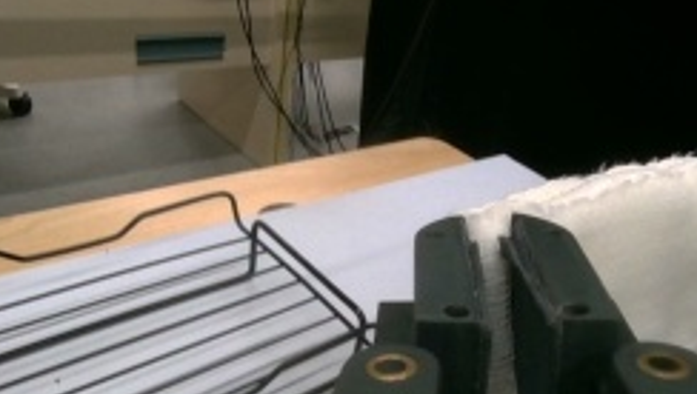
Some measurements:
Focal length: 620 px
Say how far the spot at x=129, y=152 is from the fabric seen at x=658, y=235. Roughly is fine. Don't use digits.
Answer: One thousand eight hundred fifty-one millimetres
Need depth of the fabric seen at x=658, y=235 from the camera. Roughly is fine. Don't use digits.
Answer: One hundred thirty-two millimetres
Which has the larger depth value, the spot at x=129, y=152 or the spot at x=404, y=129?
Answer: The spot at x=129, y=152
